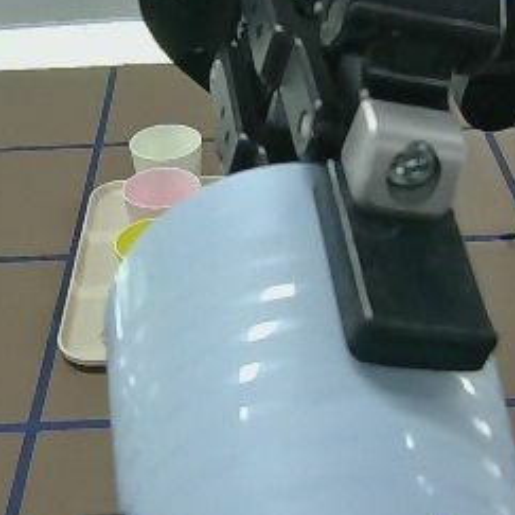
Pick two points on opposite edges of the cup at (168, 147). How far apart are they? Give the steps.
Physical span ≈ 7.7 cm
Endpoints: (130, 145), (199, 150)
Span in pixels = √((199 − 130)² + (150 − 145)²) = 69 px
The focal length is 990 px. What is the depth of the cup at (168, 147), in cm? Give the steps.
Distance from the camera = focal length × physical span ÷ span in pixels = 990 × 7.7 ÷ 69 = 110.5 cm
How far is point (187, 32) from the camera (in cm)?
25.2
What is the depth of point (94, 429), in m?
0.809
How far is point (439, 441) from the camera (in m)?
0.140
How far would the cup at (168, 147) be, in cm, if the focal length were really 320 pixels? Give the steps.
Distance from the camera = focal length × physical span ÷ span in pixels = 320 × 7.7 ÷ 69 = 35.7 cm
